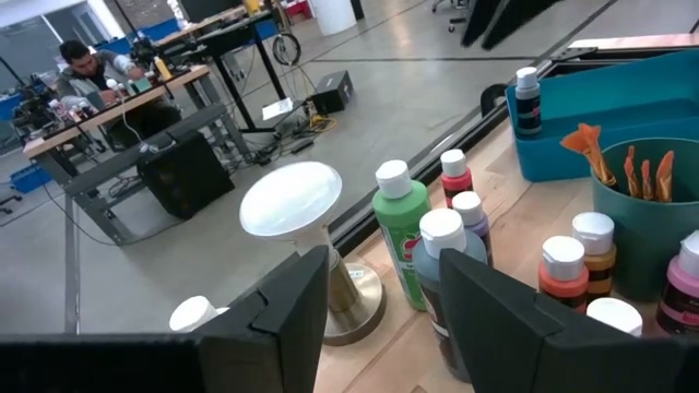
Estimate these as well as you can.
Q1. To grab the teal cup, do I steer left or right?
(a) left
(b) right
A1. b

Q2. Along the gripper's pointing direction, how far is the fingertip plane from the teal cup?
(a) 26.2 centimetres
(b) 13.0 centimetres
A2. b

